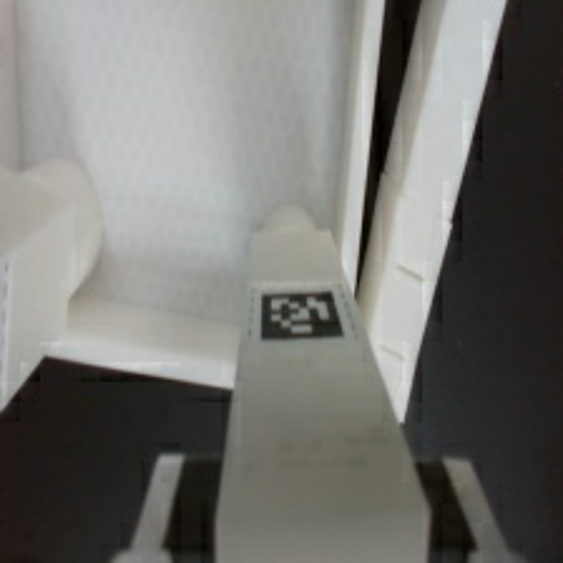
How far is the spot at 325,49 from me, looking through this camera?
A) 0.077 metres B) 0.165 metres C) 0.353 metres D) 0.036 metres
B
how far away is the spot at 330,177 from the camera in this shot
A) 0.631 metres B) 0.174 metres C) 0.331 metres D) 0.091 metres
B
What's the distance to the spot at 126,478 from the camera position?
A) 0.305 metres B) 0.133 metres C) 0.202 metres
C
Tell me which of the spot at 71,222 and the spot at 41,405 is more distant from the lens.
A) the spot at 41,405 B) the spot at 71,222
A
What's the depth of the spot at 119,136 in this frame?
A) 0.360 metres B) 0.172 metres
B
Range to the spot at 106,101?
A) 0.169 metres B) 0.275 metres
A
